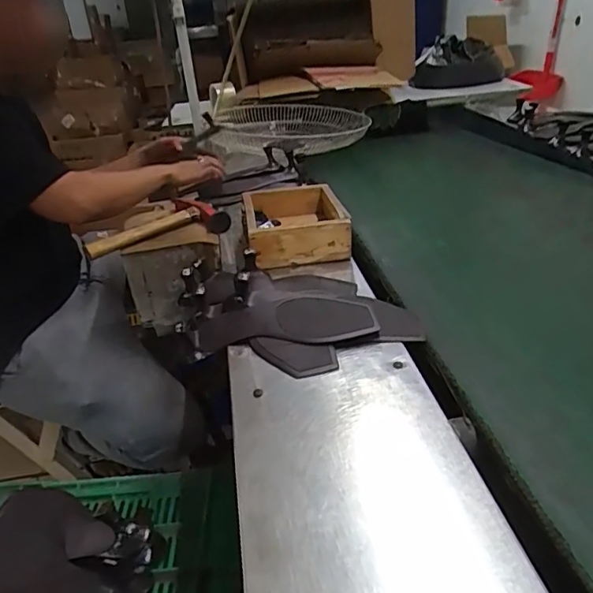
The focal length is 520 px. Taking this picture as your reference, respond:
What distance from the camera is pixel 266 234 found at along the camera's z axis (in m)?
0.751

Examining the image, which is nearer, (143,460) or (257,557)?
(257,557)

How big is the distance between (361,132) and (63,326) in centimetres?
84.0

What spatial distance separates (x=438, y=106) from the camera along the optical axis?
1723 mm

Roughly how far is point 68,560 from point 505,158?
1199mm

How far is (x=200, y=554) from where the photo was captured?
625mm

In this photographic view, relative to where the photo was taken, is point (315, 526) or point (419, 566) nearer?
point (419, 566)

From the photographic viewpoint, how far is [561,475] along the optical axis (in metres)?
0.439

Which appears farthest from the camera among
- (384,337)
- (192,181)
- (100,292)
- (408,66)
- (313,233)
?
(408,66)

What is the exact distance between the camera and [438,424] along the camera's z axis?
0.477 metres

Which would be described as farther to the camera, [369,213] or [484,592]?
[369,213]

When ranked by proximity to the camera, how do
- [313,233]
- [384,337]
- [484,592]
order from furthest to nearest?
[313,233] > [384,337] > [484,592]

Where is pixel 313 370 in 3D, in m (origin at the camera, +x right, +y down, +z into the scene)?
(0.018, 0.079, 0.559)

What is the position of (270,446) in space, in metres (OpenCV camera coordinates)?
(-0.023, 0.135, 0.469)

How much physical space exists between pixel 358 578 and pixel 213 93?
1.619 metres

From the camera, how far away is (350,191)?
109.8cm

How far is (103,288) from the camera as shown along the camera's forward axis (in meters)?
1.004

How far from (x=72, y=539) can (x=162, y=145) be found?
77.0cm

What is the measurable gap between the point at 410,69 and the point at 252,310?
1706mm

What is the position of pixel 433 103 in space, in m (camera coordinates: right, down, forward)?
(0.449, -0.633, 1.711)

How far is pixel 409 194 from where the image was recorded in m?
1.117

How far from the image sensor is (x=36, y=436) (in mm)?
1025

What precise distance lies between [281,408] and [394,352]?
0.487 feet
